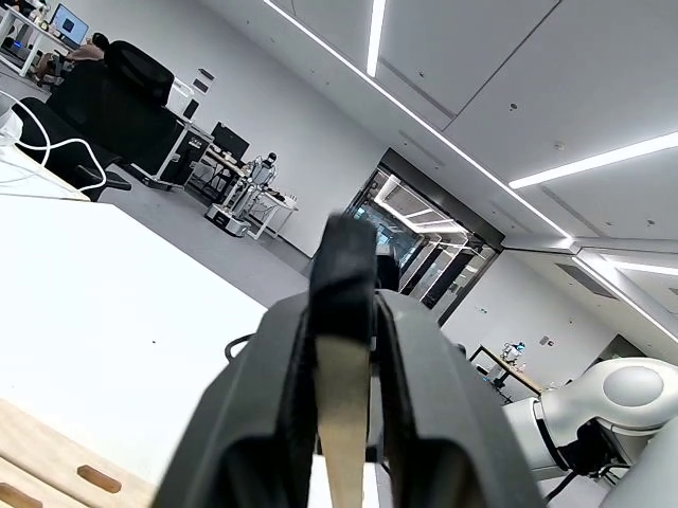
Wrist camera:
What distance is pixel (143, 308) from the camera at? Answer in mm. 457 millimeters.
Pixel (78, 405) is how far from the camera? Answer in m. 0.280 meters.
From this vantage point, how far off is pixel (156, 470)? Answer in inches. 10.8 inches.
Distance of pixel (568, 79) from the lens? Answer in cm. 208.4 centimeters.
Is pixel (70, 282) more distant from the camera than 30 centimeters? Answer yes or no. Yes.
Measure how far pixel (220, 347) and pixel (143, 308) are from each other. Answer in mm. 120 millimeters.
